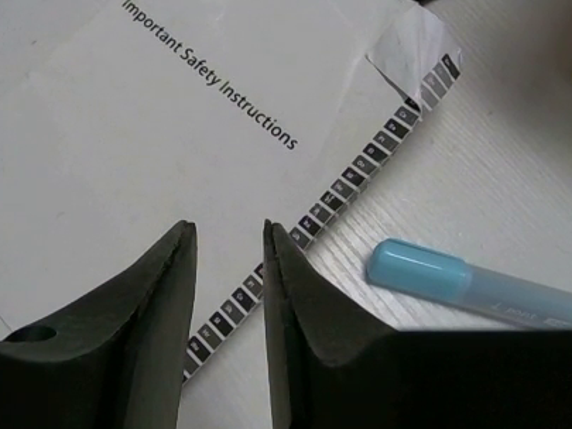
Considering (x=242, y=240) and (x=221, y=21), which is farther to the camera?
(x=221, y=21)

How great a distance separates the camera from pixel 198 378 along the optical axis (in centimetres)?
26.9

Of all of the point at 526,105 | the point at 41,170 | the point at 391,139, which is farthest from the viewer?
the point at 526,105

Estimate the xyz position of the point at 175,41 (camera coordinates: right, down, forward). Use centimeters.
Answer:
(-6.1, -9.5, 29.6)

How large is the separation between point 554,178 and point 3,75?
31.2 cm

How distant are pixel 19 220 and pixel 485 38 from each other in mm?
278

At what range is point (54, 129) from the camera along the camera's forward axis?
289mm

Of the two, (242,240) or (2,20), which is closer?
(242,240)

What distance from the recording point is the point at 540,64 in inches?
12.54

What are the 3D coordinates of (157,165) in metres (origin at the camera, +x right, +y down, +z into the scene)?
(-0.066, -0.025, 0.281)

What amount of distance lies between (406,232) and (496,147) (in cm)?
7.1

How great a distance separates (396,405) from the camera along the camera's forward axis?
0.121ft

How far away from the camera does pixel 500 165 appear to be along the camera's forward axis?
302 millimetres

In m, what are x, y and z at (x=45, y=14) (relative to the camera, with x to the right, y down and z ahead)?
(-0.144, -0.120, 0.315)

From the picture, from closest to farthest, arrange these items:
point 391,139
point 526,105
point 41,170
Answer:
point 391,139 → point 41,170 → point 526,105

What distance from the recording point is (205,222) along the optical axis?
272 mm

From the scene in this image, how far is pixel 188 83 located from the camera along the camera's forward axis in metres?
0.29

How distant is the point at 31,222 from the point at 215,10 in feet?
0.49

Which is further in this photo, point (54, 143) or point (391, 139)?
point (54, 143)

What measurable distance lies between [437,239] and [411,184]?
32 mm

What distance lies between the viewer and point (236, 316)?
0.852 feet

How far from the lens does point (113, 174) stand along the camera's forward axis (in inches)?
11.09
